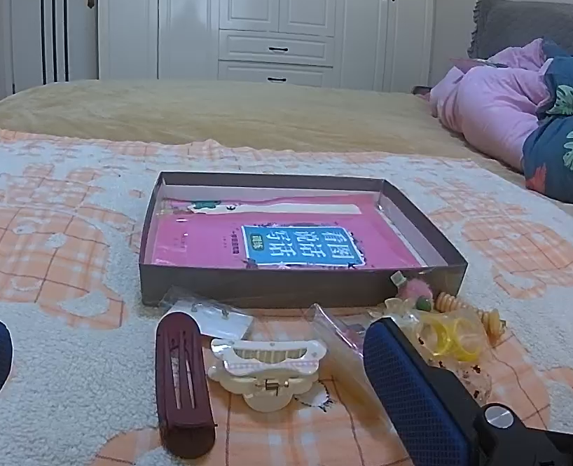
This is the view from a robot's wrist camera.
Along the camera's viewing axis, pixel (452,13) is 260.6cm out.
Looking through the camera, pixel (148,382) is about 25.6cm away.
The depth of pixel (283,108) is 126.3cm.
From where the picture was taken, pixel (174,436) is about 21.2cm away.
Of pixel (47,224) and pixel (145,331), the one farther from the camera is pixel (47,224).
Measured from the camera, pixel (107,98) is 124.9cm away.
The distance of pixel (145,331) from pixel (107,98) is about 116.6cm.
